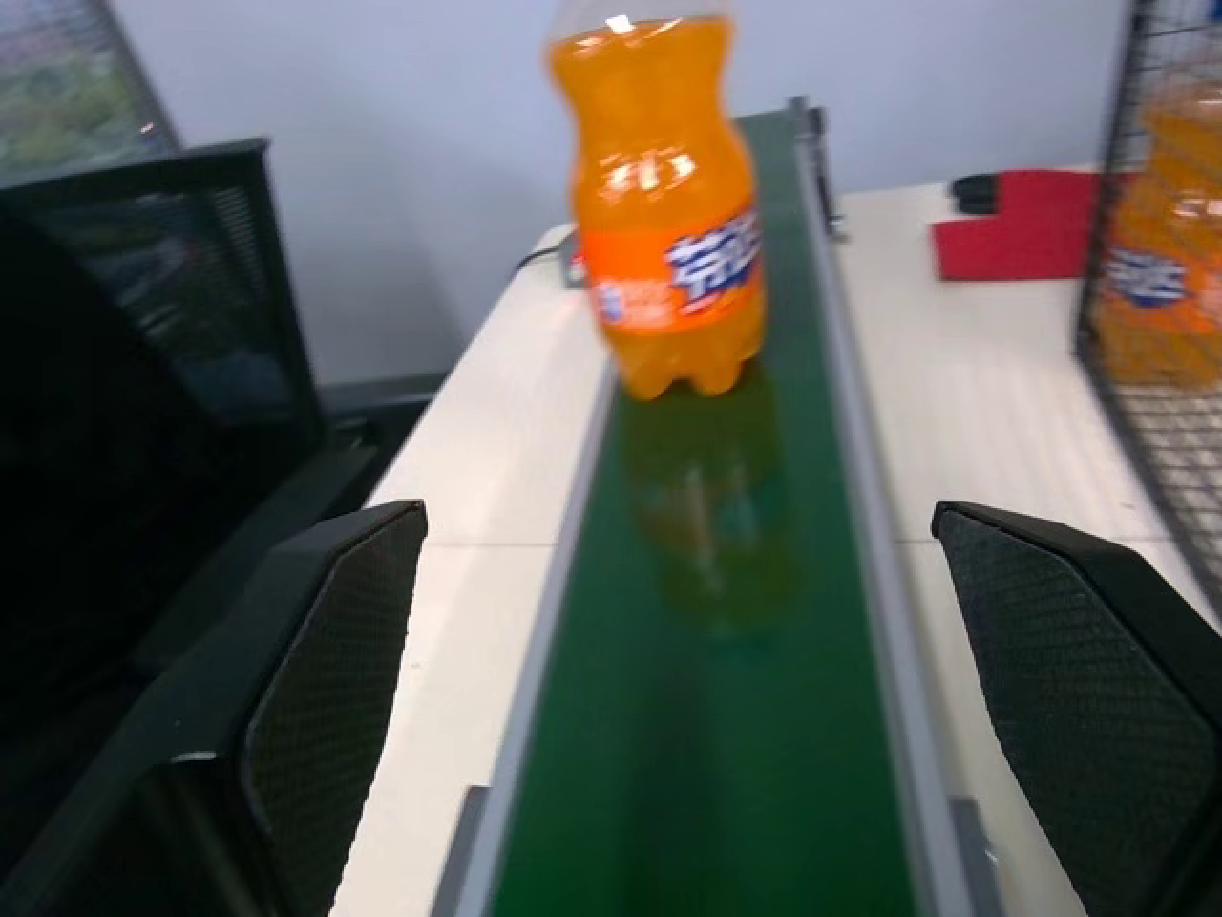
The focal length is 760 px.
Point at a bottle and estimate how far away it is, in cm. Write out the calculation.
Position in the image: (663, 182)
Edge pixels: (573, 207), (752, 181)
Span in pixels = sqrt((752 - 573)^2 + (207 - 181)^2) = 181 px
Physical span: about 6.3 cm
Distance = focal length * physical span / span in pixels = 760 * 6.3 / 181 = 26.5 cm
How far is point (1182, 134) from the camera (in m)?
0.286
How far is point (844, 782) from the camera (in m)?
0.151
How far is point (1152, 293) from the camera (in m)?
0.320
